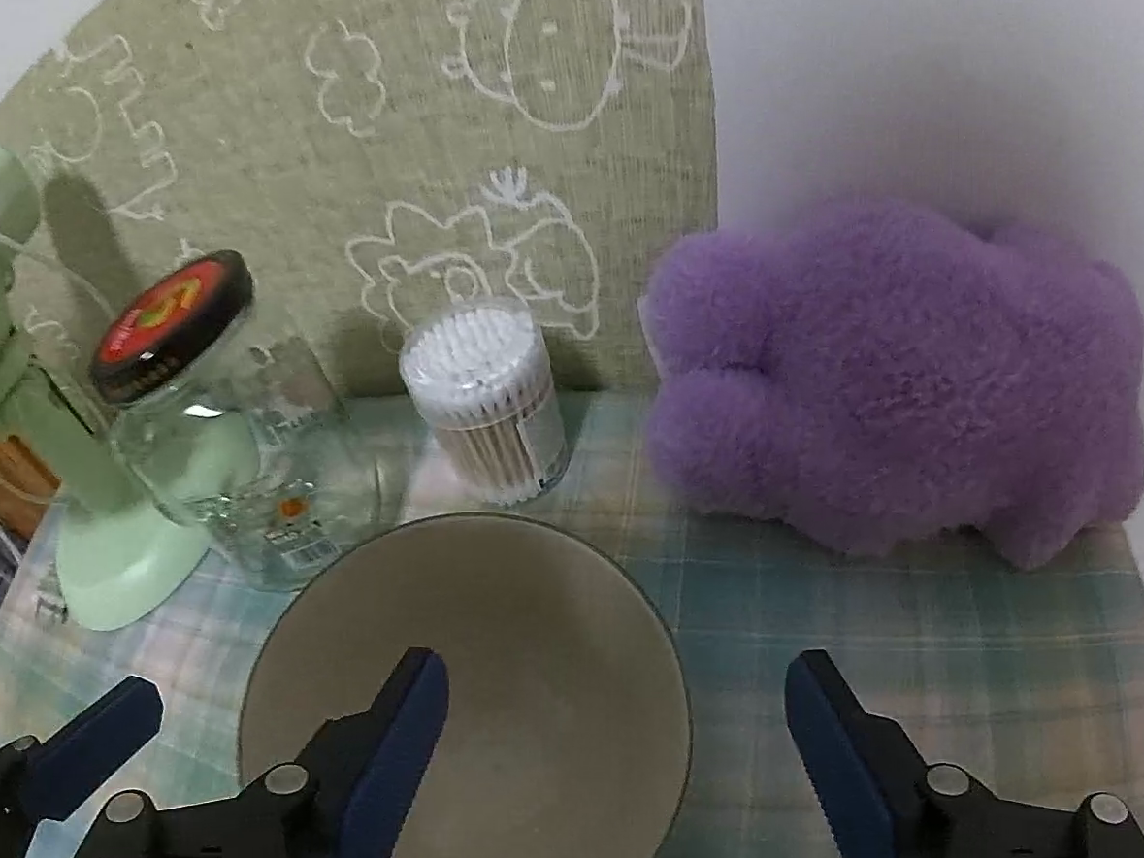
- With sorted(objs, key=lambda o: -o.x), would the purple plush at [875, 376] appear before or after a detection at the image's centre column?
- before
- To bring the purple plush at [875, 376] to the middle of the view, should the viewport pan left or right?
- right
